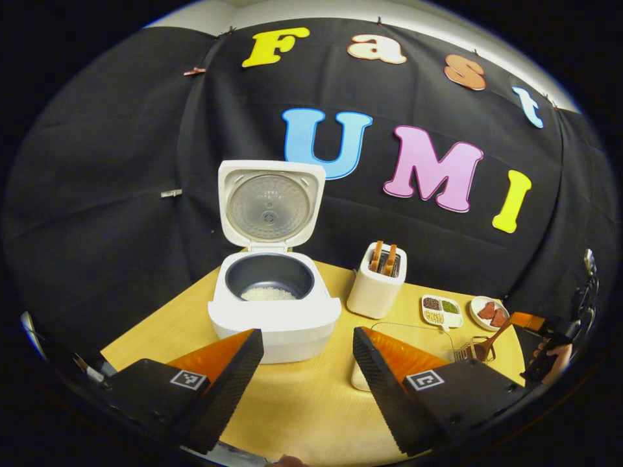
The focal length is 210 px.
Prompt: Give me the range from the camera to the spot at (x=301, y=351).
Response: Looking through the camera, the spot at (x=301, y=351) is about 12.4 in away.

Prompt: What's the camera-distance offset of the spot at (x=204, y=196) beyond the spot at (x=393, y=231)?
Response: Taking the spot at (x=393, y=231) as the reference, the spot at (x=204, y=196) is farther away by 4.4 in.

Prompt: Estimate the camera's range to the spot at (x=331, y=346).
Response: From where the picture was taken, the spot at (x=331, y=346) is about 16.4 in away.

Prompt: How far is the spot at (x=301, y=351) away from the spot at (x=240, y=131)?
Response: Going straight from the spot at (x=301, y=351) to the spot at (x=240, y=131) covers 33.1 in.

